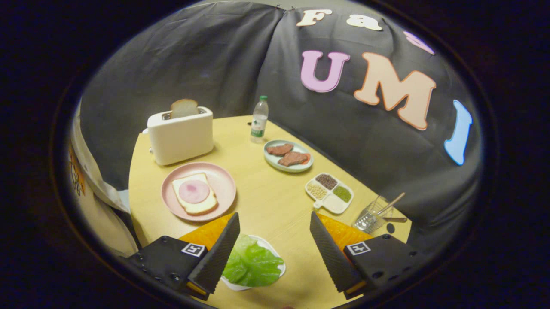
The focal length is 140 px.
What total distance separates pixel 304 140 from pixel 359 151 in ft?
1.040

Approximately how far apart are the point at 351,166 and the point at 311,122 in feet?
1.057

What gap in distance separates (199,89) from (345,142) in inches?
36.28

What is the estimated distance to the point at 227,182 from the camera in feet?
1.210

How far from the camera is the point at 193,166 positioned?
367mm

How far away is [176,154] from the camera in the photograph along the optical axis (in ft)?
1.186

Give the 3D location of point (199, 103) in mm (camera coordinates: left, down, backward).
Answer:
(522, -432, -753)

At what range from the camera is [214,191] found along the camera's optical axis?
34.1 cm

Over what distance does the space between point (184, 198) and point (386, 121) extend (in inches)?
27.70

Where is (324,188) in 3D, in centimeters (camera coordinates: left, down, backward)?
(-15.0, 10.6, -43.2)

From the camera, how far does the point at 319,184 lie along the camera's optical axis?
444 mm

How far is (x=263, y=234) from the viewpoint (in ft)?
0.930

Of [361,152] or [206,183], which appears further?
[361,152]

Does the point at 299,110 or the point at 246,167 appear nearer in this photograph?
the point at 246,167

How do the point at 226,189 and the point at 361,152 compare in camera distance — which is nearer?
the point at 226,189

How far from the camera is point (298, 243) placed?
10.97 inches

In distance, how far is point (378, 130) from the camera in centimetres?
43.8

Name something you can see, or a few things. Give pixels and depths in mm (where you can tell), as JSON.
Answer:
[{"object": "leafy greens", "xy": [251, 264]}, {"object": "pink plate", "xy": [224, 182], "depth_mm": 369}]
